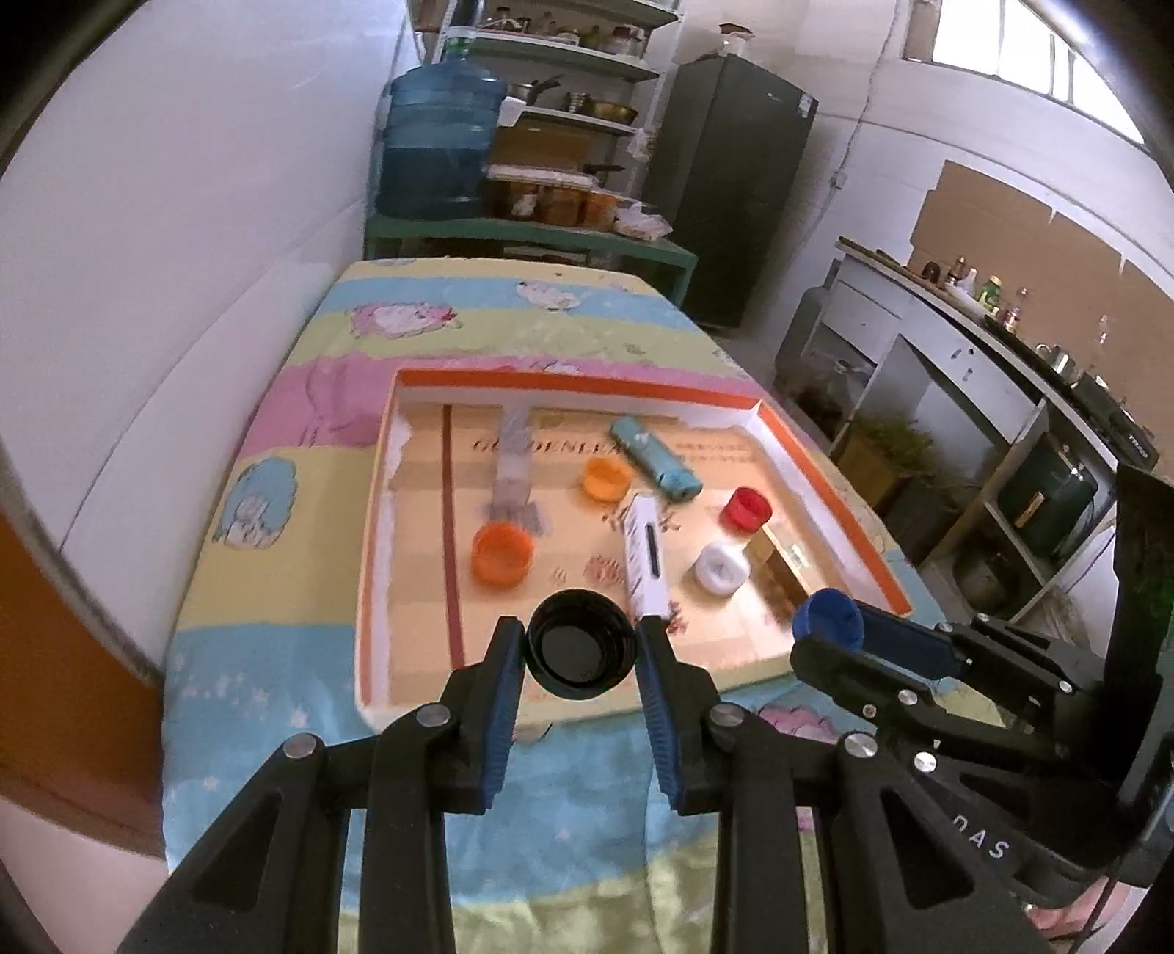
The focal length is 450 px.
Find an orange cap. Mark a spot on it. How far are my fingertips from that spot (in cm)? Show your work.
Where the fingertips would meet: at (581, 629), depth ≈ 13.1 cm
Orange cap: at (503, 548), depth ≈ 21.8 cm
Ahead = object depth - fingertip depth = 21.8 - 13.1 = 8.7 cm
Right of the fingertips ≈ -3.8 cm
Down from the fingertips ≈ -1.7 cm
Distance = sqrt(ahead^2 + right^2 + down^2) = sqrt(8.7^2 + (-3.8)^2 + (-1.7)^2) = 9.6 cm
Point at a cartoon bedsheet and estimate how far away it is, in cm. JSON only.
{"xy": [601, 869], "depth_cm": 13.2}
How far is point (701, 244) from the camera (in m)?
1.820
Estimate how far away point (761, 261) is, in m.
1.961
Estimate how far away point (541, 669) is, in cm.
11.6
